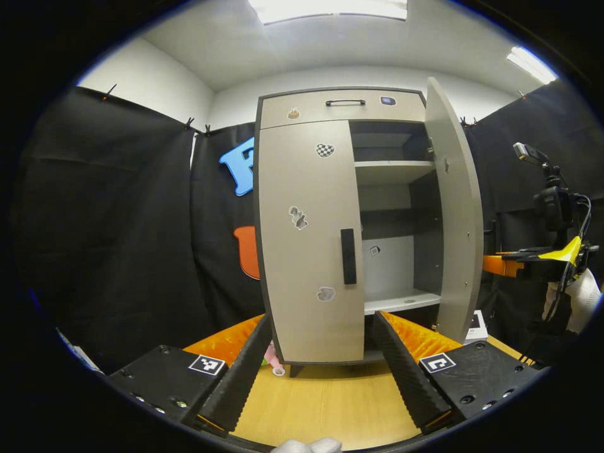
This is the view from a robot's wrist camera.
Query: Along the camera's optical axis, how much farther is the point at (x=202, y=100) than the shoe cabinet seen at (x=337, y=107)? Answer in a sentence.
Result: The point at (x=202, y=100) is 81.0 cm farther back.
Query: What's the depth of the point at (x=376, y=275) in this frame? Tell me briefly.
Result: Approximately 72.1 cm.
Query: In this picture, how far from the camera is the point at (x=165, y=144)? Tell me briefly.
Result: About 77.1 cm from the camera.
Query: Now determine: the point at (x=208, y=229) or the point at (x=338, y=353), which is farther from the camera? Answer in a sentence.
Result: It's the point at (x=208, y=229).
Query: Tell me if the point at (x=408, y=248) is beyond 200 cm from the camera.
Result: nope
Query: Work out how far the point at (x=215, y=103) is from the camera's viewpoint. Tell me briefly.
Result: Around 139.2 cm.
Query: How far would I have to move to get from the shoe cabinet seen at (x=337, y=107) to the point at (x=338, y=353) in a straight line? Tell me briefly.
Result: About 80.3 cm apart.
